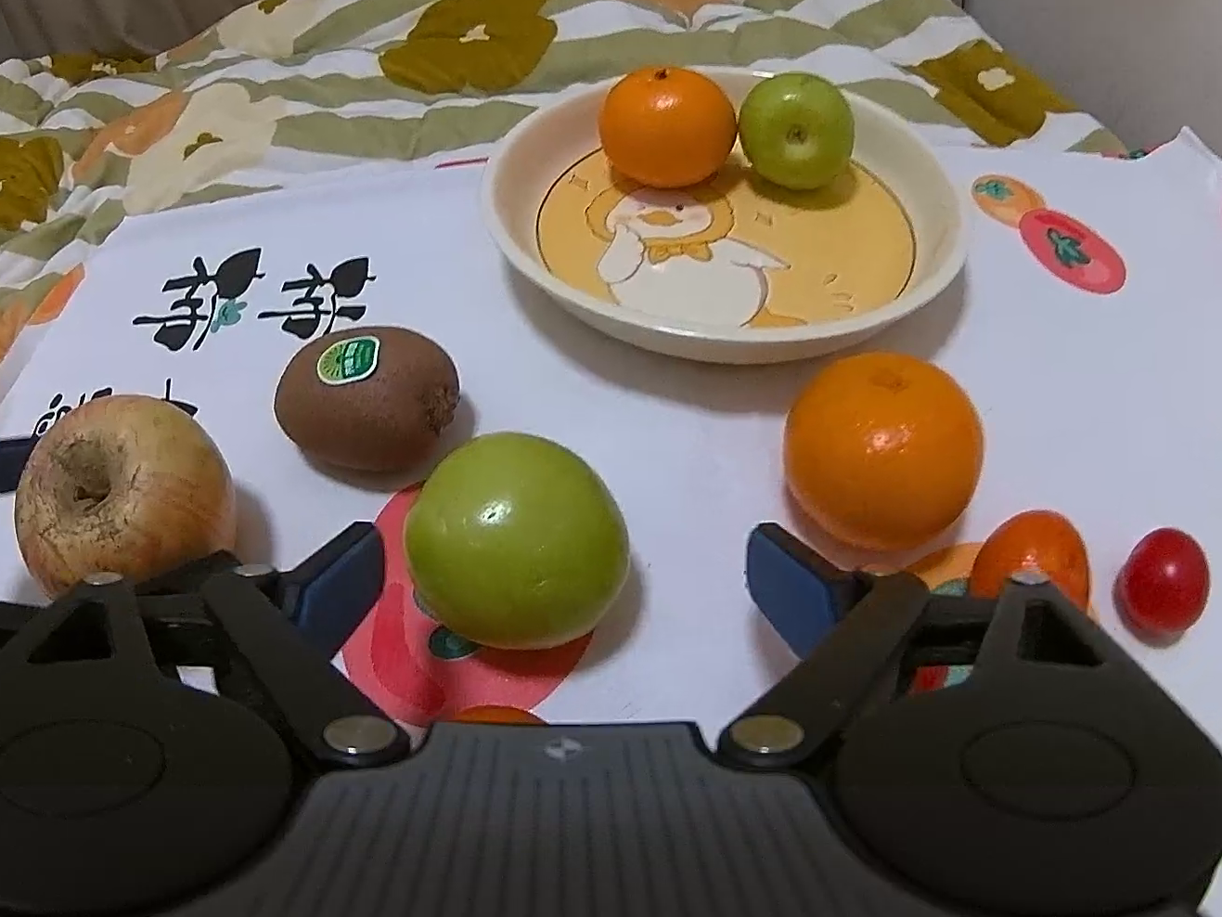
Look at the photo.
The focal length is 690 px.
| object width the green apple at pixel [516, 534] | 2 inches. |
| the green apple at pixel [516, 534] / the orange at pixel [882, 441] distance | 4 inches. |
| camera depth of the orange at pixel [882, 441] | 6 inches. |
